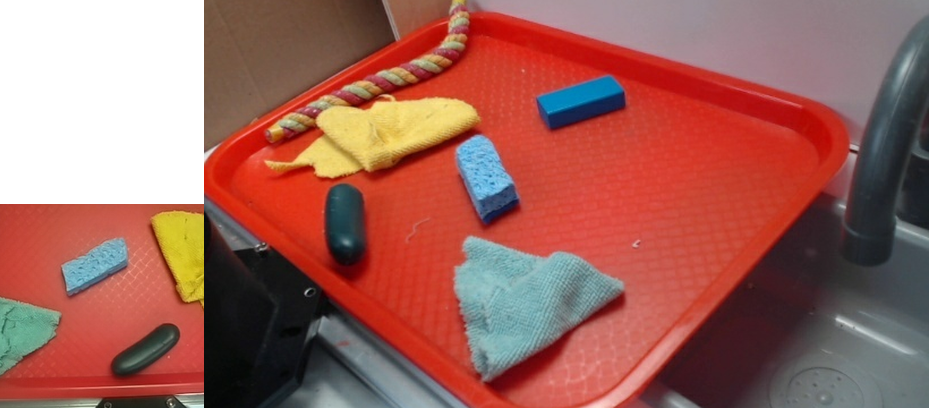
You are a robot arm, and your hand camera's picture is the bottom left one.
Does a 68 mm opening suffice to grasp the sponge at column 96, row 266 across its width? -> yes
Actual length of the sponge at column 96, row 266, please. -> 65 mm
